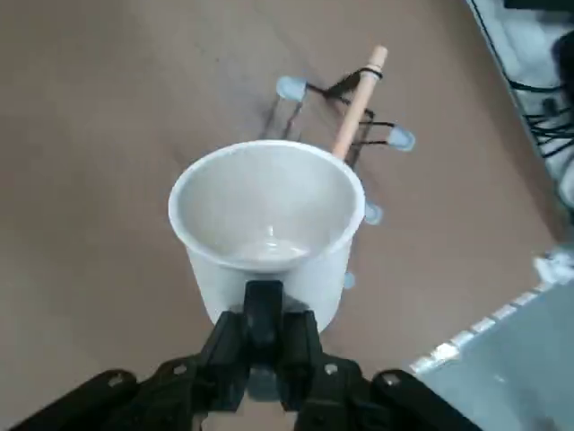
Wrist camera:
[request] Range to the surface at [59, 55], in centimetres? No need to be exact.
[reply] Close to 42 centimetres.
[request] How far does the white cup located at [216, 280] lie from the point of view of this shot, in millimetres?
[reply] It's 137 millimetres away.
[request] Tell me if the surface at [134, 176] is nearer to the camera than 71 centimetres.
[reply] yes
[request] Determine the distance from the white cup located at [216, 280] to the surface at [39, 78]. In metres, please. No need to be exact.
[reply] Around 0.45 metres, point to point.
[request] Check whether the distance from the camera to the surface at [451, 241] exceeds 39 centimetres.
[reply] yes
